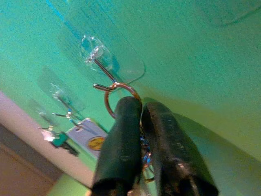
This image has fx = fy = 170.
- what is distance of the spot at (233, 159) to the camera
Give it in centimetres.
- I'd say 10.9 centimetres.
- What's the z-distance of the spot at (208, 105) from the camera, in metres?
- I'd say 0.092 metres.
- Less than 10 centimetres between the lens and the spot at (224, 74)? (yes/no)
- yes
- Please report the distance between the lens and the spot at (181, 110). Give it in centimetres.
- The depth is 10.2 centimetres.
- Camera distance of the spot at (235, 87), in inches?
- It's 3.1 inches away.
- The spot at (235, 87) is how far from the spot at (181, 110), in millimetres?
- Straight line: 32 millimetres.
